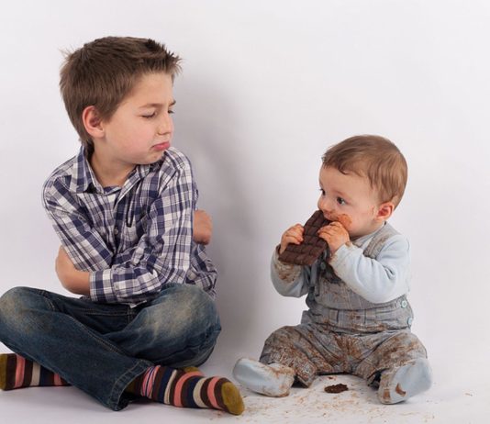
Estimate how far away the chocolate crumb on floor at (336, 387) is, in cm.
244.9
